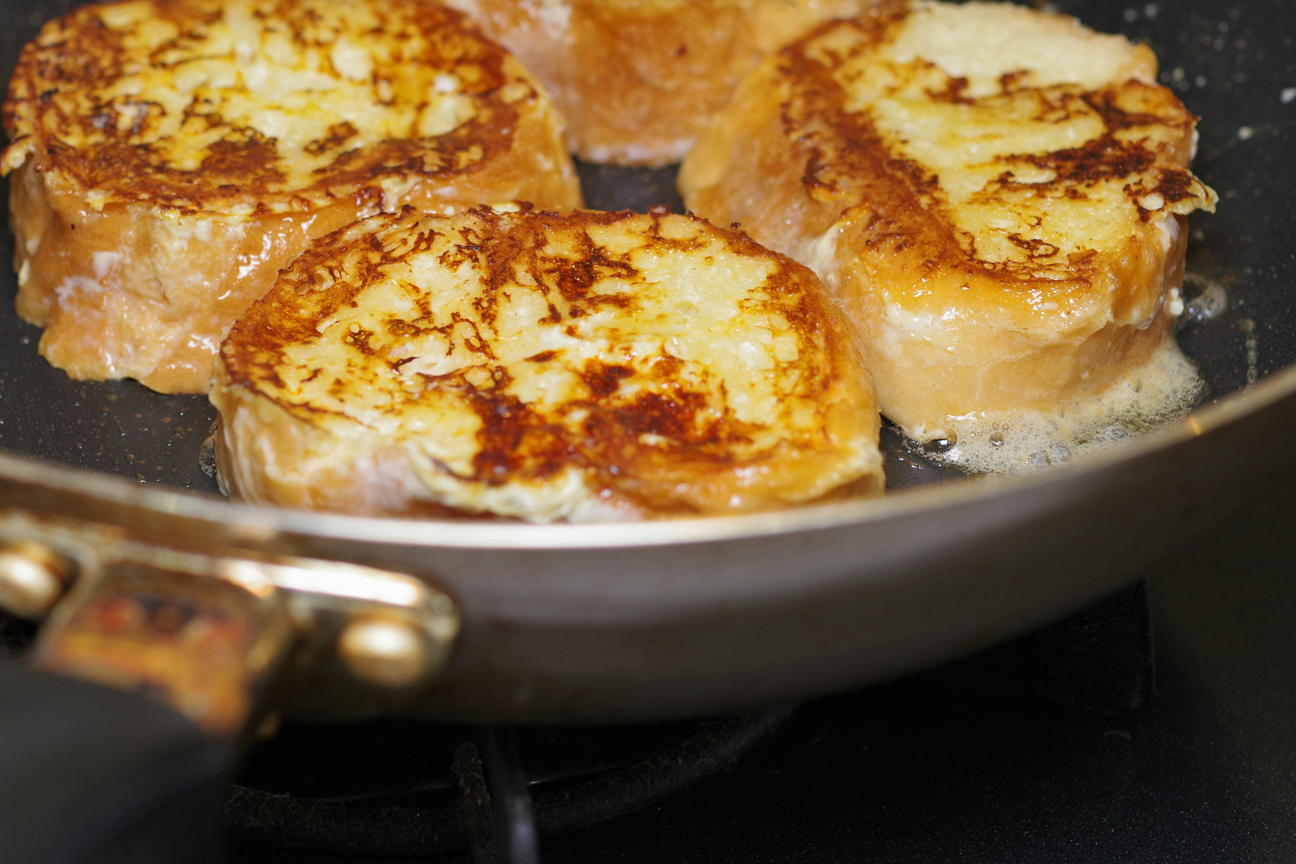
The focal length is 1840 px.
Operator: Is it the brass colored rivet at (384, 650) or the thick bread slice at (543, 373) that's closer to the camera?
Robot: the brass colored rivet
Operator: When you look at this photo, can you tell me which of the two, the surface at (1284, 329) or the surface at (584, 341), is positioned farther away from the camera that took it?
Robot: the surface at (1284, 329)
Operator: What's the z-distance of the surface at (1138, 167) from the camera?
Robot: 0.308m
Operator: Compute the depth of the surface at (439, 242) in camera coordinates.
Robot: 0.283m
